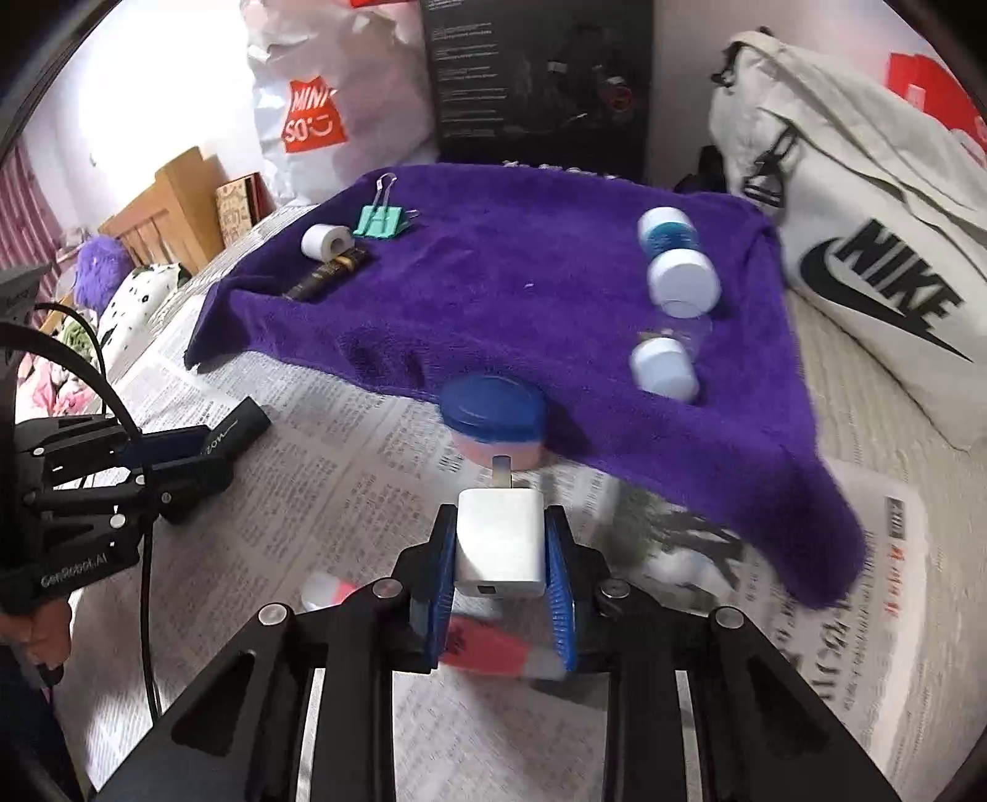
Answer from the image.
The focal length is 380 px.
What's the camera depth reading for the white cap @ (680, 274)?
163 millimetres from the camera.
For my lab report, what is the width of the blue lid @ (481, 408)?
Probably around 22 millimetres.
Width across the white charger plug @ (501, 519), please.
My estimate is 25 millimetres.
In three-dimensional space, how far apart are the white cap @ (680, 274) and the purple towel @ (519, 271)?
approx 95 millimetres
